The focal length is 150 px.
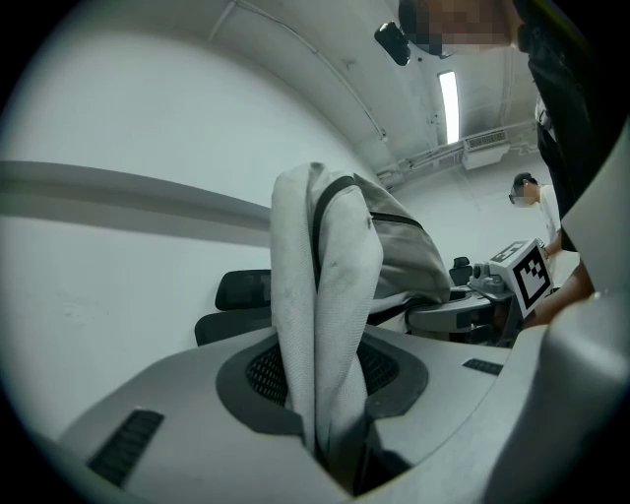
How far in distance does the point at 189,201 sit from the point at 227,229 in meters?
0.212

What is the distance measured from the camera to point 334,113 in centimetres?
147.5

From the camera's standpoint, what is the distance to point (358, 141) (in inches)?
75.40

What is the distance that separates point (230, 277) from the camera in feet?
1.882

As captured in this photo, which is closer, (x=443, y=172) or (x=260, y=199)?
(x=260, y=199)

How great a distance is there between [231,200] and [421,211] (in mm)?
3605

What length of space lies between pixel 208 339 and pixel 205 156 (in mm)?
721

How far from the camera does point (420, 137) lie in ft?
5.952

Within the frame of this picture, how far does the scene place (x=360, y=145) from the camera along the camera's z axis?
1.988 m

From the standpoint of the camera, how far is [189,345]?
40.8 centimetres

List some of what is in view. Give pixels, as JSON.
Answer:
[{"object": "cloth", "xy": [325, 296]}]

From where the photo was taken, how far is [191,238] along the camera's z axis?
51.0cm

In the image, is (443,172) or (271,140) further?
(443,172)

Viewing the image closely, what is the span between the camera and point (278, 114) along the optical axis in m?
0.855

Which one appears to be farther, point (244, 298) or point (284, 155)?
point (284, 155)

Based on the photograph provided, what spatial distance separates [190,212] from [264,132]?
0.629m

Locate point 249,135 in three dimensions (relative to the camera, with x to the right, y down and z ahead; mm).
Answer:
(-352, -624, 640)

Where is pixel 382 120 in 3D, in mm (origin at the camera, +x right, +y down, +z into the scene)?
(968, -1894, 1625)
